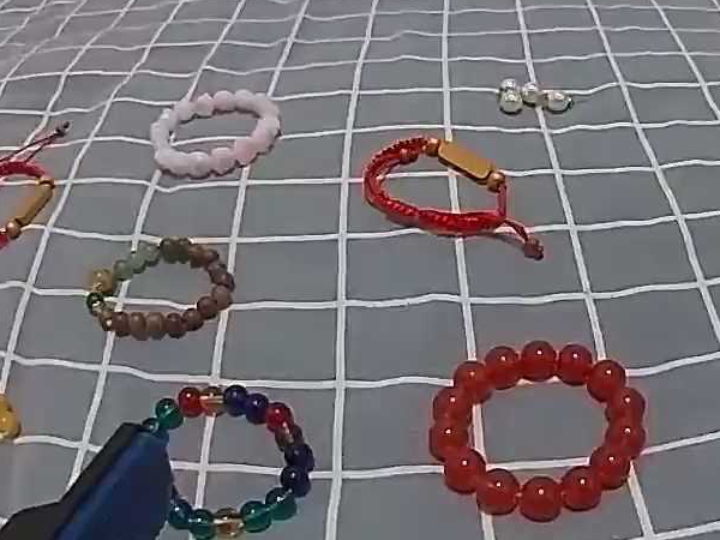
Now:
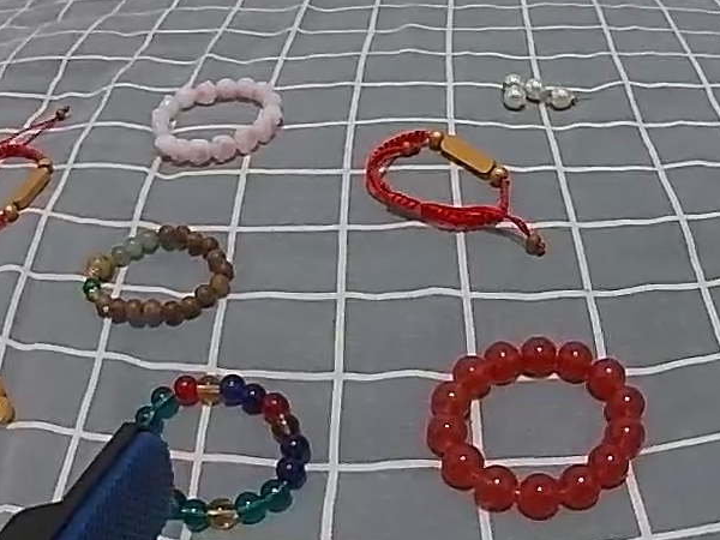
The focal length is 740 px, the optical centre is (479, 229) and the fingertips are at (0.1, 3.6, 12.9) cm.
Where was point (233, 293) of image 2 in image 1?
[234, 304]
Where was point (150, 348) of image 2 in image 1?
[154, 360]
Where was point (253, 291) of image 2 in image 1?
[254, 302]
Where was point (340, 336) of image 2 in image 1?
[341, 344]
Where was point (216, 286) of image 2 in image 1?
[218, 297]
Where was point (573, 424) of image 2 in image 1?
[574, 426]
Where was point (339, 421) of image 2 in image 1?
[341, 429]
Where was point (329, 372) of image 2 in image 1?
[331, 380]
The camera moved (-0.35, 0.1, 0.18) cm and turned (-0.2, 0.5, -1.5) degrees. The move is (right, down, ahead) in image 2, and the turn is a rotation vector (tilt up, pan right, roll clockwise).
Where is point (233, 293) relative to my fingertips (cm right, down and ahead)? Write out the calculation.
Match in image 1: (234, 304)
Lens distortion: small
Without the rotation = (234, 304) rotated by (0.2, -0.5, 1.5) degrees = (225, 295)
Shift in x = 225 - 233 = -8 px, too small to triangulate
Depth ≈ 28.8 cm
Right of the camera ≈ -10.0 cm
Down from the camera ≈ 2.6 cm
From the fingertips = (right, down, depth) - fingertips = (-10.0, 2.6, 28.8) - (0.1, 3.6, 12.9) = (-10.1, -1.0, 15.9) cm
Between the fingers? no
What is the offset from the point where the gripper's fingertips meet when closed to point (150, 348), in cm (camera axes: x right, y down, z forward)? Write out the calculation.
Match in image 1: (154, 360)
Lens distortion: too large to triangulate
Depth ≈ 26.5 cm
Right of the camera ≈ -12.8 cm
Down from the camera ≈ 4.6 cm
From the fingertips = (right, down, depth) - fingertips = (-12.8, 4.6, 26.5) - (0.1, 3.6, 12.9) = (-12.9, 1.0, 13.6) cm
Between the fingers? no
